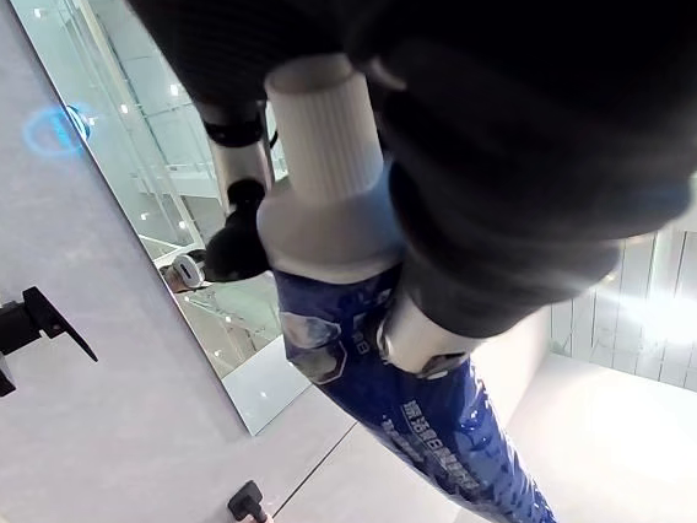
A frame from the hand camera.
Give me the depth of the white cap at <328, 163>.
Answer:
Along the camera's viewing axis, the white cap at <328, 163> is 3.4 inches out.
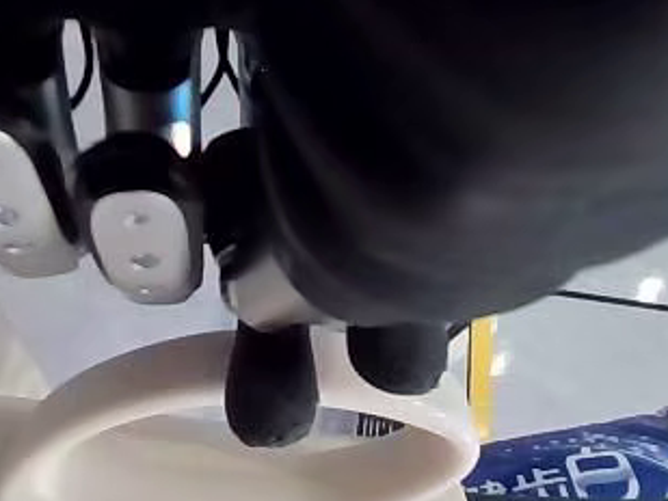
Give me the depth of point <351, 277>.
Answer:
Along the camera's viewing axis, point <351, 277> is 3.0 inches out.
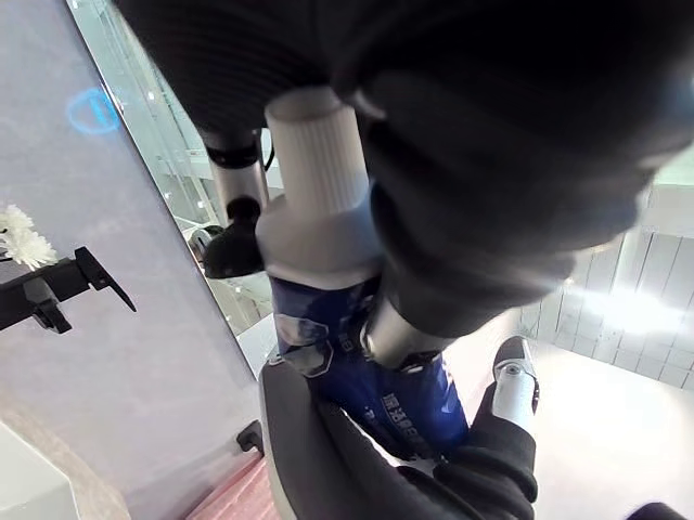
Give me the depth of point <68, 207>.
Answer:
Along the camera's viewing axis, point <68, 207> is 17.0 inches out.
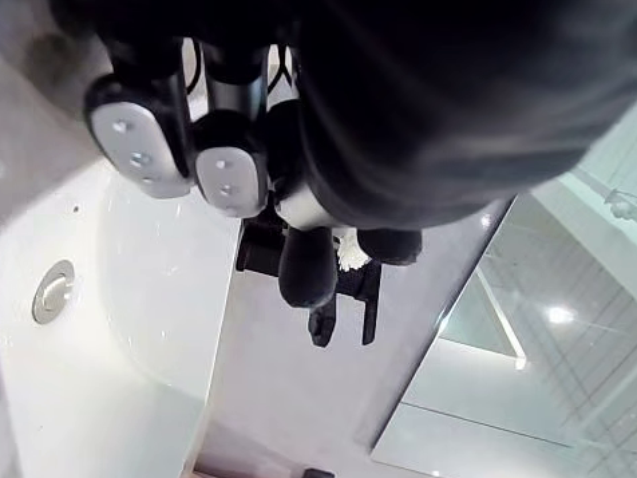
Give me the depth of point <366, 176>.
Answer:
Along the camera's viewing axis, point <366, 176> is 2.7 inches out.
